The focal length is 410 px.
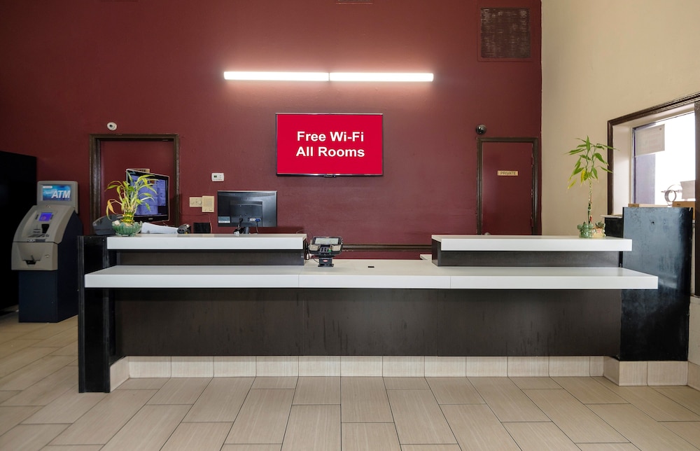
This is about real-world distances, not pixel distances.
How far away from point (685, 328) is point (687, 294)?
0.83ft

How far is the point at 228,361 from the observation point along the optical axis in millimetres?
3145

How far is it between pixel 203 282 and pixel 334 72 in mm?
3472

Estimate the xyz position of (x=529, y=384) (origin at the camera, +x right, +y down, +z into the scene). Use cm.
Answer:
(131, 115, 301)

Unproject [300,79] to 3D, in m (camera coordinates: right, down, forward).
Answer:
(-0.62, -1.82, 5.15)

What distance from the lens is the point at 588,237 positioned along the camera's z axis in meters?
3.13

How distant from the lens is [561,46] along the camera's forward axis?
4816mm

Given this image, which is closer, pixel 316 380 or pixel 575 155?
pixel 316 380

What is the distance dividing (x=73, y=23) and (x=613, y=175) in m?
6.40

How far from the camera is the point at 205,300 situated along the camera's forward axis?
9.86 feet

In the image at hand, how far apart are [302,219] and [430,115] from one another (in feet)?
6.87

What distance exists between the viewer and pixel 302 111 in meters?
5.20

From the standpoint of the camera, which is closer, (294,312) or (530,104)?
(294,312)

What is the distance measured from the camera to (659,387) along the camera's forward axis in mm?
2990

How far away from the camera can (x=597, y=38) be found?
420 cm

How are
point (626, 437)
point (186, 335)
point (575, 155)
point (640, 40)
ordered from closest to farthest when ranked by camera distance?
point (626, 437), point (186, 335), point (640, 40), point (575, 155)

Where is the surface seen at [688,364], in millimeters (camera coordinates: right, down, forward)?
(2479, 1018, 3025)

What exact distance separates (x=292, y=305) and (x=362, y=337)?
0.56 m

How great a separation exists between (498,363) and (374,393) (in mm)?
1014

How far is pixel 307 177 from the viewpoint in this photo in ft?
17.2

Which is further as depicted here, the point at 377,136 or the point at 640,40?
the point at 377,136

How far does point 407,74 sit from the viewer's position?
16.7ft

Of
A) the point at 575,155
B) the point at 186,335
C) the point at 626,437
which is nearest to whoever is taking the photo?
the point at 626,437
